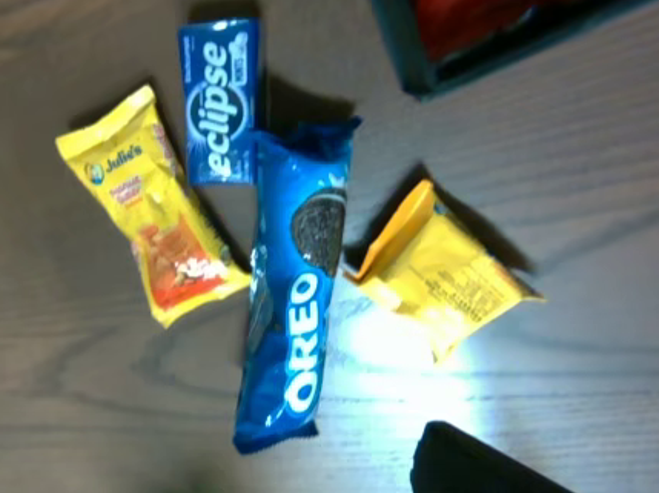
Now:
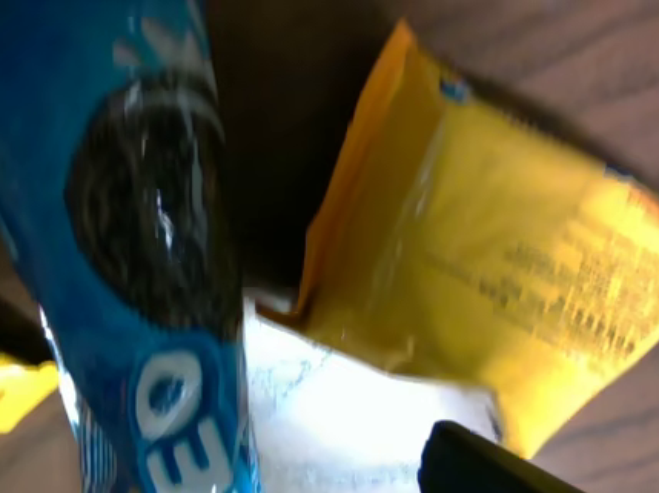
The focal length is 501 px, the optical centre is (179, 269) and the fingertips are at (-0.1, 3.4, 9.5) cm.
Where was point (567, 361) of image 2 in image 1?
[453, 317]
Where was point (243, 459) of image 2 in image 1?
[323, 323]
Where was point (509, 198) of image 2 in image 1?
[445, 253]
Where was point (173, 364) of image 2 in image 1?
[309, 278]
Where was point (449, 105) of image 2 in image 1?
[434, 214]
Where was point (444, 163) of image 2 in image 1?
[426, 235]
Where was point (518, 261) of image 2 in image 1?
[442, 276]
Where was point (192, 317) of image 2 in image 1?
[319, 264]
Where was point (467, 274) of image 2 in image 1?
[423, 276]
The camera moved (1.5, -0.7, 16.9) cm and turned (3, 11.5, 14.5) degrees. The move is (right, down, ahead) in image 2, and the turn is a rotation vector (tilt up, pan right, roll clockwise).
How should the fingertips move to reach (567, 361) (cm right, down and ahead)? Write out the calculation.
Same point in image 1: (453, 317)
Lens distortion: small
With the camera's turn undone = (453, 317) rotated by (-3, -11.5, -14.5) degrees = (341, 286)
Disparity in x = 341 - 567 = -226 px
Pixels from centre = 341 - 179 = 162 px
Depth = (focal length * move right - pixels from centre * move ahead) / disparity = (501 * 1.5 - 162 * 16.9) / (-226) = (751.5 - 2737.8) / (-226) = -1986.3 / (-226) = 8.8 cm
Right of the camera = (x - centre x) * depth / focal length = (567 - 179) * 8.8 / 501 = 6.8 cm
Down from the camera = (y - centre y) * depth / focal length = (361 - 269) * 8.8 / 501 = 1.6 cm
From the fingertips = (right, down, depth) - fingertips = (6.8, 1.6, 8.8) - (-0.1, 3.4, 9.5) = (6.9, -1.8, -0.7) cm
Between the fingers? no
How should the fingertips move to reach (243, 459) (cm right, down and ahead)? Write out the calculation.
Same point in image 1: (323, 323)
Lens distortion: small
With the camera's turn undone = (323, 323) rotated by (-3, -11.5, -14.5) degrees = (232, 323)
Disparity in y = 323 - 459 = -136 px
Pixels from centre = 323 - 269 = 54 px
Depth = (focal length * move down - pixels from centre * move ahead) / disparity = (501 * (-0.7) - 54 * 16.9) / (-136) = (-350.7 - 912.6) / (-136) = -1263.3 / (-136) = 9.3 cm
Right of the camera = (x - centre x) * depth / focal length = (243 - 179) * 9.3 / 501 = 1.2 cm
Down from the camera = (y - centre y) * depth / focal length = (459 - 269) * 9.3 / 501 = 3.5 cm
From the fingertips = (right, down, depth) - fingertips = (1.2, 3.5, 9.3) - (-0.1, 3.4, 9.5) = (1.3, 0.1, -0.2) cm
Between the fingers? yes
